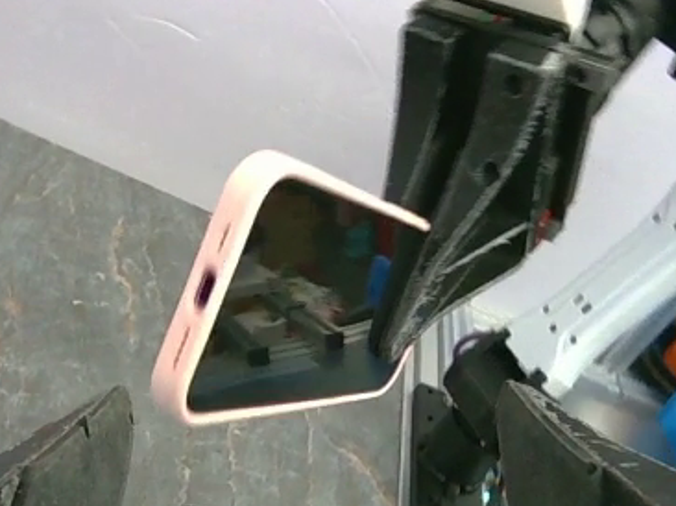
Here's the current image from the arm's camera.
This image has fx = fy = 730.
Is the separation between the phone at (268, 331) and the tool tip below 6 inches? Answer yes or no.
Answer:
Yes
